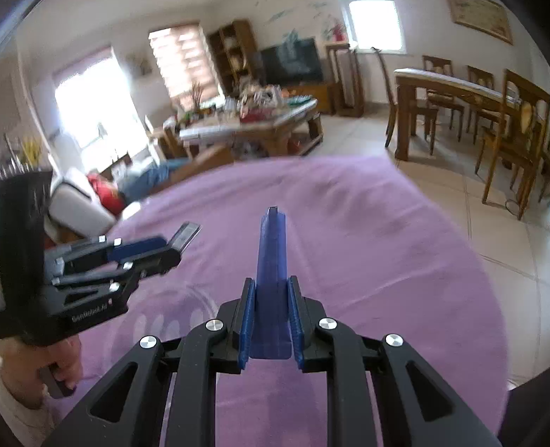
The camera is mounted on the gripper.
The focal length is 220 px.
Query: Need the closer of the point at (238, 129) and the point at (107, 120) to the camera.
Result: the point at (238, 129)
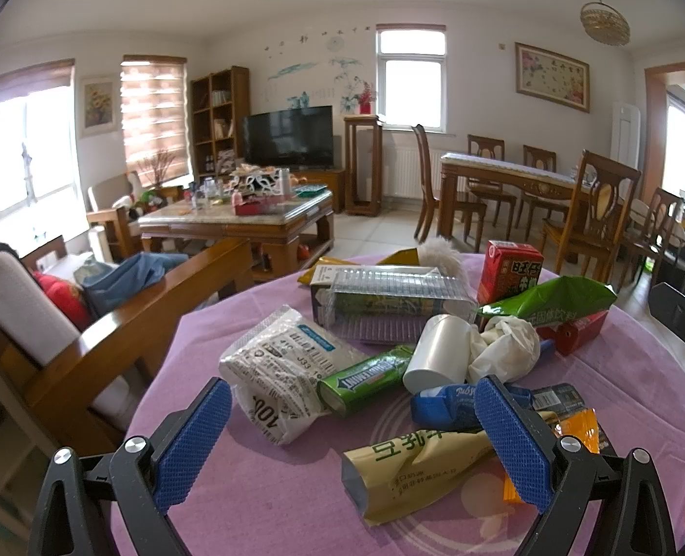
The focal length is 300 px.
Query: Need the closer of the point at (193, 214) and the point at (168, 134) to the camera.
Result: the point at (193, 214)
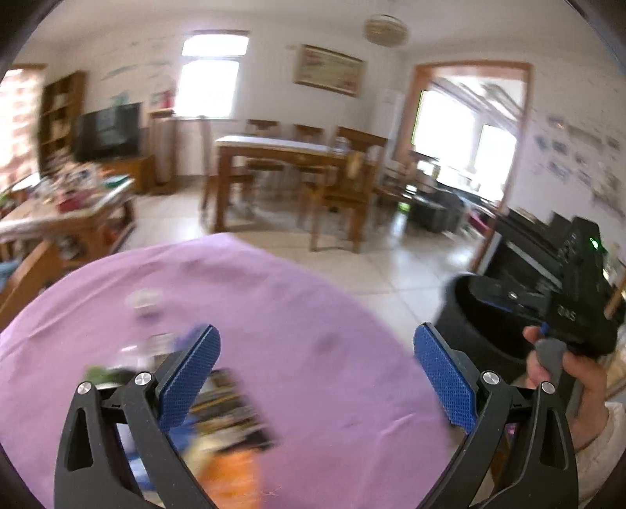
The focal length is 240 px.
Query: Need the closer of the point at (113, 268) and the point at (434, 77) to the camera.
Result: the point at (113, 268)
